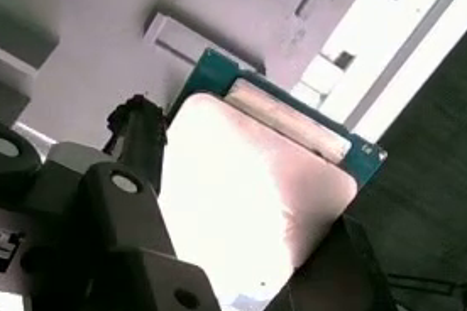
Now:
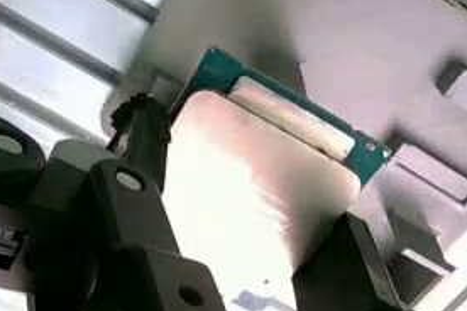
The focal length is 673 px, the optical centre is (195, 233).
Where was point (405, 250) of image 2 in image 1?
hidden
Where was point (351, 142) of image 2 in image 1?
moved
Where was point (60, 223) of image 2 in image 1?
on the gripper
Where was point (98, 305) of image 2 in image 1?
on the gripper
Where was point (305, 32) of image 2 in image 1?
out of view
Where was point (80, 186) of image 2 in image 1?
on the gripper
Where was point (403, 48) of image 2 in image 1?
out of view
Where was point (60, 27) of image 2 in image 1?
out of view
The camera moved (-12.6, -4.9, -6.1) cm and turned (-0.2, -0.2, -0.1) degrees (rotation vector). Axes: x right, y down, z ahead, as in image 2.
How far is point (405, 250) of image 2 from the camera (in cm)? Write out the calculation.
Match in image 1: hidden, so can't triangulate
Depth by eye ≈ 35.9 cm
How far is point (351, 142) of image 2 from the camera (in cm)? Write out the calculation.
Match in image 1: it moved, so can't triangulate
Depth by eye ≈ 14.6 cm
